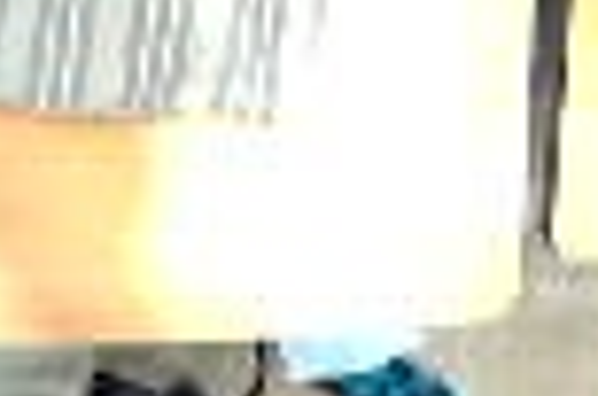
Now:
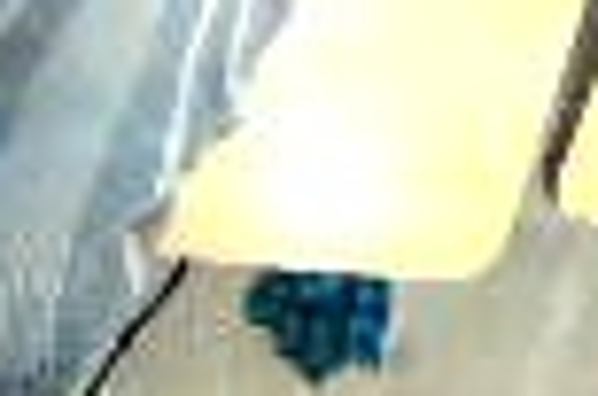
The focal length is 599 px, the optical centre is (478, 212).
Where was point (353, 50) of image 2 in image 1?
[375, 170]
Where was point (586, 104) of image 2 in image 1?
[557, 172]
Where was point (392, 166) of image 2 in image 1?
[421, 246]
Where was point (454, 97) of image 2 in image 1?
[453, 186]
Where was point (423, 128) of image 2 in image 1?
[437, 213]
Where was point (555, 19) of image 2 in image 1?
[510, 115]
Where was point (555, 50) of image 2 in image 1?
[517, 136]
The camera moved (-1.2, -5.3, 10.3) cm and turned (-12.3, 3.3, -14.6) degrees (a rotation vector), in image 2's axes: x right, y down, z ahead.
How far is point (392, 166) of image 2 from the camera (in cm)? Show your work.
In image 1: (421, 246)
Lens distortion: small
With the camera's turn undone = (421, 246) rotated by (12.3, -3.3, 14.6) degrees = (395, 97)
Shift in y = 97 - 166 = -69 px
Pixels from centre = 97 - 212 = -115 px
Depth = (focal length × move down - pixels from centre × move ahead) / shift = (599 × (-5.3) - (-115) × 10.3) / (-69) = (-3174.7 - (-1184.5)) / (-69) = -1990.2 / (-69) = 28.8 cm
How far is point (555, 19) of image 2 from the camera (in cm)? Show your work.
In image 1: (510, 115)
Lens distortion: too large to triangulate
Estimated depth ≈ 30.6 cm
